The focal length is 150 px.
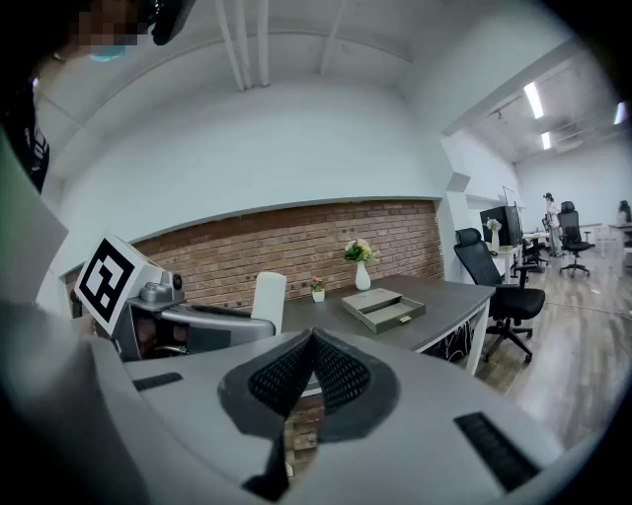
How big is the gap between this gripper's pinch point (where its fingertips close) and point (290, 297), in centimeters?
100.7

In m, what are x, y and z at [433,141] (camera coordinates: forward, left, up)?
(1.153, -1.282, 1.231)

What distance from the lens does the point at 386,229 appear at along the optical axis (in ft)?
4.06

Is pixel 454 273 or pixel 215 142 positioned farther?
pixel 454 273

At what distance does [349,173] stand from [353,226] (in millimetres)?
421

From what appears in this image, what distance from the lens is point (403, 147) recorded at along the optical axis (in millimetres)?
1192

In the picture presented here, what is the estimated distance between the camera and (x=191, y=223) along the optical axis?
2.819ft

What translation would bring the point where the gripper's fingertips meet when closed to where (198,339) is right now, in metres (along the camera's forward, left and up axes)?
(-0.014, 0.088, -0.017)

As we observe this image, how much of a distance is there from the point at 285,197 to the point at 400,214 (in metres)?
1.05

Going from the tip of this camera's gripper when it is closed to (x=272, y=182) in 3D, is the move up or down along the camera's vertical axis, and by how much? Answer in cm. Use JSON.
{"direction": "up", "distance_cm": 53.4}

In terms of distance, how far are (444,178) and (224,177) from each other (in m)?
2.00

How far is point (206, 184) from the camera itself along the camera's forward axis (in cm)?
85.1

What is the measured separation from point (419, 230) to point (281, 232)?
1304mm

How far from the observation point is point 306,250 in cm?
110.0

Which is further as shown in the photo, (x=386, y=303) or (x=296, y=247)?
(x=296, y=247)

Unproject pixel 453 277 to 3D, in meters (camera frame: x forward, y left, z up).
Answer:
(1.245, -1.463, -0.258)

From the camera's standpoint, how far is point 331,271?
3.697ft

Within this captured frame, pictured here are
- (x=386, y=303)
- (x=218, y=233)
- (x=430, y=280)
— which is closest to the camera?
(x=386, y=303)

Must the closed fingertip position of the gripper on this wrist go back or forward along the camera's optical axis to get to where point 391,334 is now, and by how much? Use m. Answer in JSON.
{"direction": "forward", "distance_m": 0.312}

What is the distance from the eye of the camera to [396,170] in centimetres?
115.1

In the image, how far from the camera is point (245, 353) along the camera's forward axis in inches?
2.55

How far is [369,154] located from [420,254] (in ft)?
3.45

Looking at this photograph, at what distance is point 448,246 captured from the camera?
1274 millimetres

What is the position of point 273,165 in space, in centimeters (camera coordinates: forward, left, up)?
(94.2, 30.3, 62.4)

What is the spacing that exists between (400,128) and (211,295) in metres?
2.38

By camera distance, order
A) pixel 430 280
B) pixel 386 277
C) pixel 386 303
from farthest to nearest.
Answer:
pixel 386 277 > pixel 430 280 > pixel 386 303

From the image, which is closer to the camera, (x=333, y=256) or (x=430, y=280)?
(x=430, y=280)
